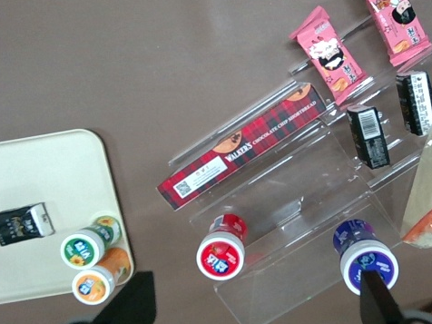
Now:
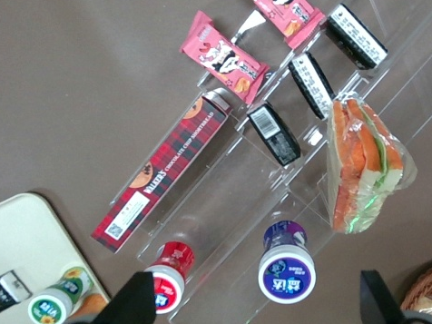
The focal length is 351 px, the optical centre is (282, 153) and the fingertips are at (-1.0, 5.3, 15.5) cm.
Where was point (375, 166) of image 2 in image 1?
out of view
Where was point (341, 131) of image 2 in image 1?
out of view
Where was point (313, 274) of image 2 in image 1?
[396, 273]
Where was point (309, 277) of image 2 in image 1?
[392, 275]
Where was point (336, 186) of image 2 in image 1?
out of view
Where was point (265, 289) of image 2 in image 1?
[348, 277]
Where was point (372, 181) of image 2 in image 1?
out of view
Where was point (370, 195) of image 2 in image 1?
out of view
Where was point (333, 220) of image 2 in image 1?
[409, 230]
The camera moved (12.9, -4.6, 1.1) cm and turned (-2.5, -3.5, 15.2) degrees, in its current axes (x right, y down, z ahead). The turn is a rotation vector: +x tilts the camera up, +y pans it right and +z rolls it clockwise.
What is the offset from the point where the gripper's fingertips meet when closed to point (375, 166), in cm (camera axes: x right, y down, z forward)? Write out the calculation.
Same point in image 1: out of view, so can't triangulate
Depth ~ 28.7 cm
Right of the camera = (x - centre x) * depth / focal length = (375 - 282) * 28.7 / 351 = 7.6 cm
Down from the camera = (y - centre y) * depth / focal length = (166 - 153) * 28.7 / 351 = 1.1 cm
Offset = (right, down, depth) - fingertips = (7.6, 1.1, 28.7) - (-1.0, 5.3, 15.5) = (8.6, -4.2, 13.2) cm
Would the fingertips close on that exact spot? no
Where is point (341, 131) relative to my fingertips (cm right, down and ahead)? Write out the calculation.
Same point in image 1: out of view, so can't triangulate
Depth ~ 32.8 cm
Right of the camera = (x - centre x) * depth / focal length = (341 - 282) * 32.8 / 351 = 5.5 cm
Down from the camera = (y - centre y) * depth / focal length = (131 - 153) * 32.8 / 351 = -2.1 cm
Offset = (right, down, depth) - fingertips = (5.5, -2.1, 32.8) - (-1.0, 5.3, 15.5) = (6.5, -7.4, 17.3) cm
Would the fingertips close on that exact spot? no
